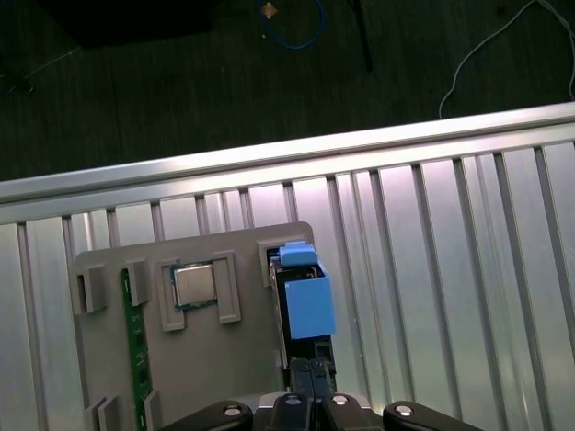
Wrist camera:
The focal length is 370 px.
- Is there a green memory stick in view? Write 1 for yes and 0 for no.
- 1
- Give a pixel on the grey holder plate, and its distance along the optical axis in centimeters. Not visible? Then just say absent.
- (x=221, y=369), 31 centimetres
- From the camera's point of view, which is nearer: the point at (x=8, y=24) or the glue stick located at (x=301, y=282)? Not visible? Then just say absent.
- absent
- Is the point at (x=120, y=129) or is the slatted metal table located at (x=450, y=270) the farther one from the camera? Not visible? Then just say absent.
- The point at (x=120, y=129)
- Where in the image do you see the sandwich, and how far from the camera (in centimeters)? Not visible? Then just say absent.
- absent
